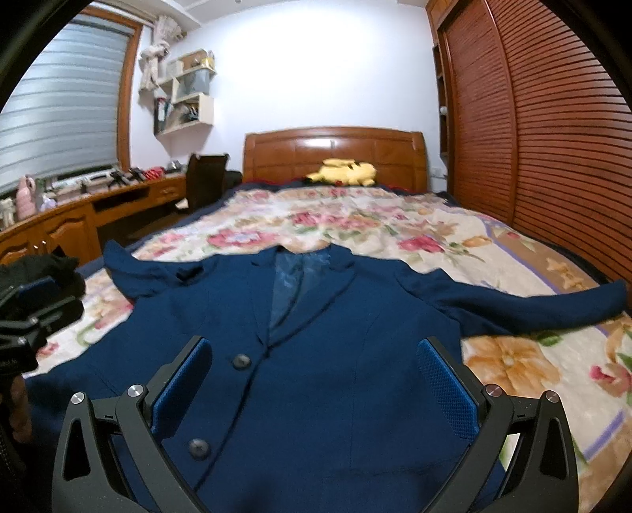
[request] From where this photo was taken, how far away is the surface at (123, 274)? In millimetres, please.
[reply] Around 353 millimetres.
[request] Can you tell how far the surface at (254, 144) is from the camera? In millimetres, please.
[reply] Around 1710 millimetres.
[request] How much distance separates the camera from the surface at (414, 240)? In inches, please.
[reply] Around 24.3 inches.
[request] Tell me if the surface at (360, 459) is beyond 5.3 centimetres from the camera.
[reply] Yes.
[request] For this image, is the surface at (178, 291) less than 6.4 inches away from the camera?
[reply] No.
